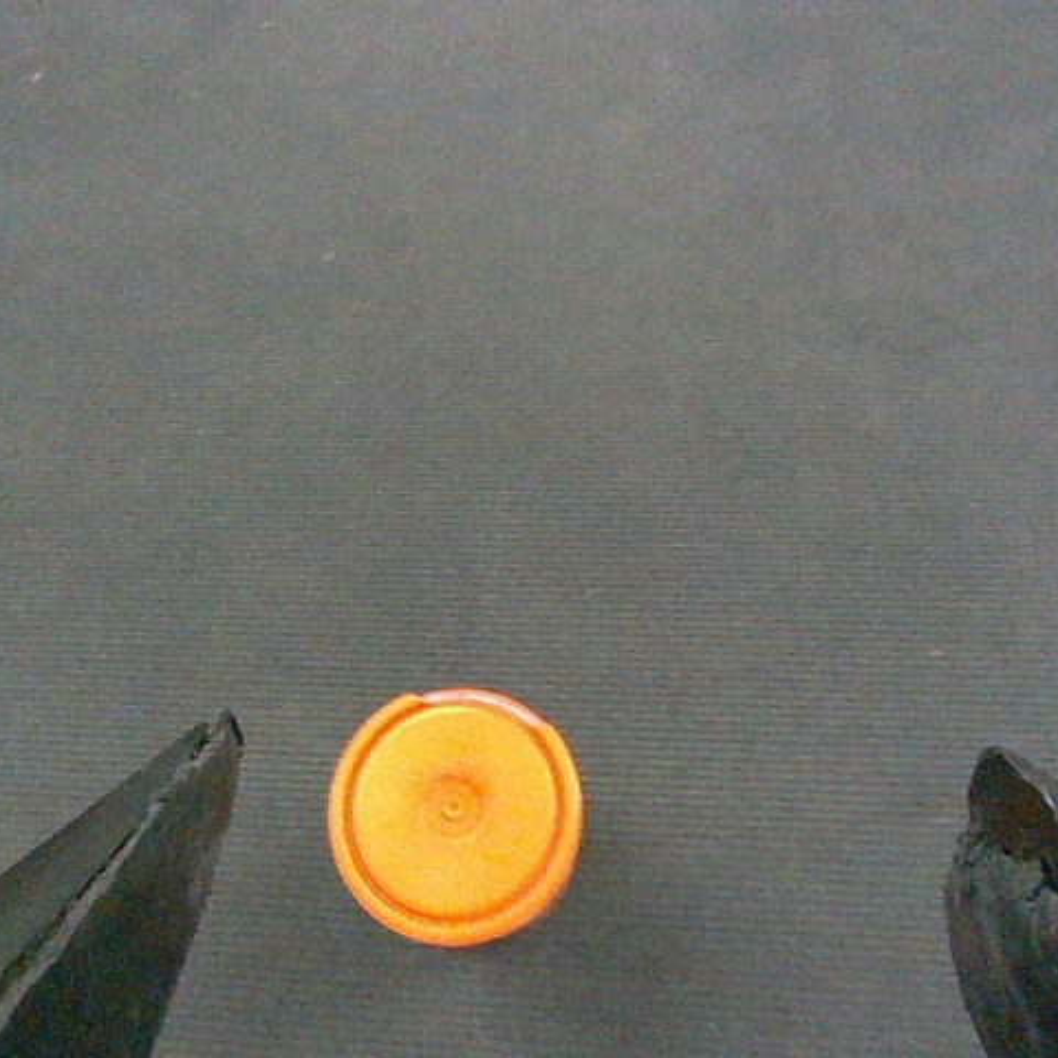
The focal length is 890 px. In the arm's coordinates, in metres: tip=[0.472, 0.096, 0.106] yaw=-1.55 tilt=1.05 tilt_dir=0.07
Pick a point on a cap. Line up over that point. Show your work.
Cap: at (457, 818)
Where the gripper would land: (574, 867)
Error right in the image ≈ -0.021 m
Error up in the image ≈ 0.008 m
Image right, in the arm's axes = (cos(yaw), sin(yaw)) = (cos(-1.55), sin(-1.55)) = (0.021, -1.000)
Image up, in the arm's axes = (-sin(yaw), cos(yaw)) = (1.000, 0.021)
Move = error right * image right + error up * image up = -0.021 * (0.021, -1.000) + 0.008 * (1.000, 0.021) = (0.008, 0.021) m
Target = tip + move = (0.472, 0.096) + (0.008, 0.021) = (0.480, 0.117) m
Distance to move = sqrt(0.008^2 + 0.021^2) = 0.022 m
Lined up before the move (within 0.02 m)? 0.022 >= 0.02, so no
